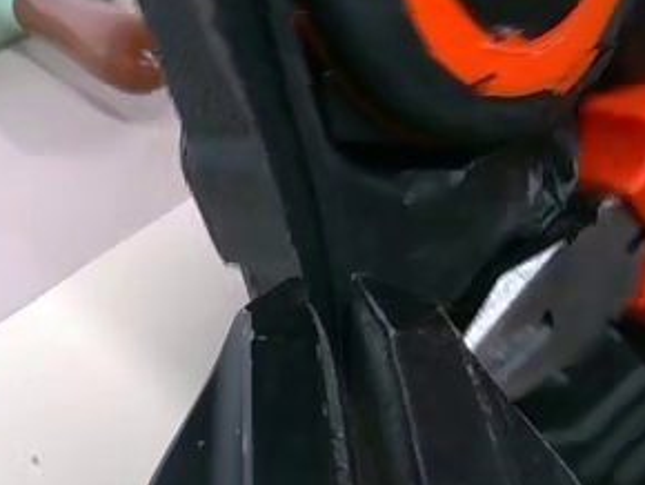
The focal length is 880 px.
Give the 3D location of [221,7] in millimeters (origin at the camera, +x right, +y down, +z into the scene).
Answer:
(-10, -23, 85)

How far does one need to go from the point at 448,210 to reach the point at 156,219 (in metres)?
0.164

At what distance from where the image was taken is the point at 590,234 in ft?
0.437

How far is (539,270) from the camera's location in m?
0.126

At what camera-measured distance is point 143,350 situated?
0.218m

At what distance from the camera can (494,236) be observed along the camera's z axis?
0.124 meters

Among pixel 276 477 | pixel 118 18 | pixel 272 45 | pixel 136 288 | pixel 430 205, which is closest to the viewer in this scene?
pixel 276 477

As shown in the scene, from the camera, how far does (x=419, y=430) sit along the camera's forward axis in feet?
0.226

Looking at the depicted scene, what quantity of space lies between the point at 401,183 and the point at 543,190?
0.033 m

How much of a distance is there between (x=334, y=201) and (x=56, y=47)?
0.985 feet

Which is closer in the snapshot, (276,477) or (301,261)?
(276,477)

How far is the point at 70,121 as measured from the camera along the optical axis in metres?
0.339

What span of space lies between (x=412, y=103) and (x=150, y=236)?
0.552 feet

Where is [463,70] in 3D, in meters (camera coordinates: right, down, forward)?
(0.016, -0.020, 0.102)

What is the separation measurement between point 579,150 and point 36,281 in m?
0.169

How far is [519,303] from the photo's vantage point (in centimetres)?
12.5

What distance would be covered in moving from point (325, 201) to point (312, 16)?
0.064 ft

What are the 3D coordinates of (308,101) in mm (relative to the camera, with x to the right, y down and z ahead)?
(-2, -15, 93)

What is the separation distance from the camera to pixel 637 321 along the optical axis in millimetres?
153

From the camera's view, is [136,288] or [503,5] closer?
[503,5]

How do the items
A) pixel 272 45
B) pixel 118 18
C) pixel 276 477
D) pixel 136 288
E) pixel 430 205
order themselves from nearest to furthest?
pixel 276 477
pixel 272 45
pixel 430 205
pixel 136 288
pixel 118 18

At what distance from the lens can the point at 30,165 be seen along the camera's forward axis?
313 mm
